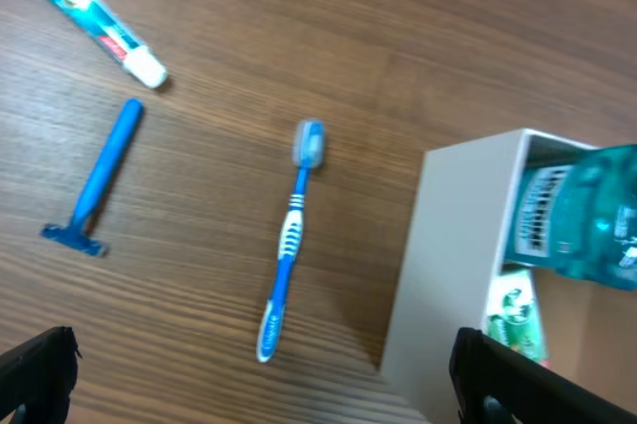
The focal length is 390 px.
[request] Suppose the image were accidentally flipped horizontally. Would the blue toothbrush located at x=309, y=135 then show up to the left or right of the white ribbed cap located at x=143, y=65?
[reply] left
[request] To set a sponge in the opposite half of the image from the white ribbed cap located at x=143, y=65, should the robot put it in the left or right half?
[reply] right
